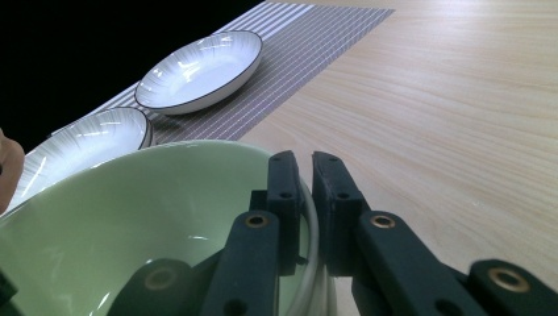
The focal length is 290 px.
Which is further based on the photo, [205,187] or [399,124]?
[399,124]

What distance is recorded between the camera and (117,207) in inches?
6.63

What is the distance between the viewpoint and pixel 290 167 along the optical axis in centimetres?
9.3

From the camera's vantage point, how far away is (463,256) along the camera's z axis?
0.159 m

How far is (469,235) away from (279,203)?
14.7cm

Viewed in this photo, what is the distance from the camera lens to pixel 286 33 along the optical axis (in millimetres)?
441

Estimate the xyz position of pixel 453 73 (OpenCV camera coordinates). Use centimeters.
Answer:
(16.3, -7.8, 26.5)

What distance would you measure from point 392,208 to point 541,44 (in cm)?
22.0

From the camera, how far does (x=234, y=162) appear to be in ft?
0.504

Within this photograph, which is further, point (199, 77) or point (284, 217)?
point (199, 77)

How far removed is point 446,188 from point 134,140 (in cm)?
30.2

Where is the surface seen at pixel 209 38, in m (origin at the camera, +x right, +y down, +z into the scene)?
(-0.106, -0.183, 0.441)

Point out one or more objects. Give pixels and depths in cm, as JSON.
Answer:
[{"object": "shared green bowl", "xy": [132, 217], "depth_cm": 17.3}]

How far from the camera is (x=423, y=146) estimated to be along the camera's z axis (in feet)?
0.717

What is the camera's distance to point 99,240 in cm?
16.6

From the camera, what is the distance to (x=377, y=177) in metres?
0.212

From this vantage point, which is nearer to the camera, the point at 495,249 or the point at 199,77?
the point at 495,249

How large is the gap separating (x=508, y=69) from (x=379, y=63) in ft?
0.372
